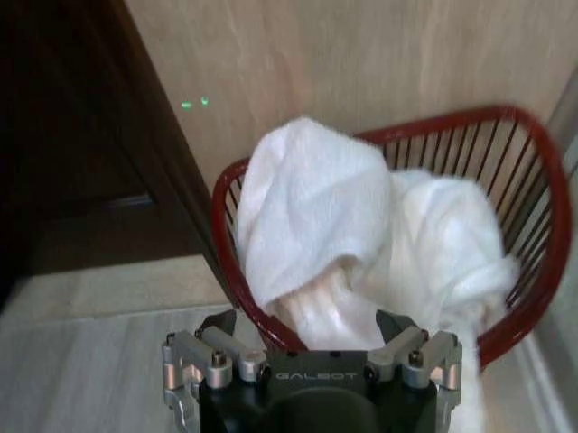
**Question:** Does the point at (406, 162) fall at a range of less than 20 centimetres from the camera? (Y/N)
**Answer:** N

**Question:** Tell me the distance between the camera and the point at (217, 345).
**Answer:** 14.1 centimetres

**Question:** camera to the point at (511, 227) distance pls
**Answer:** 43.6 centimetres

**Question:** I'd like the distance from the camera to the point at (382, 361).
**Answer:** 12.6 centimetres

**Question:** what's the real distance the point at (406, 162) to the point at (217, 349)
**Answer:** 34.1 centimetres

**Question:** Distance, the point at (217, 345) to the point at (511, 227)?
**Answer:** 46.8 centimetres

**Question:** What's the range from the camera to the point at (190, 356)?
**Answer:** 13.6 centimetres

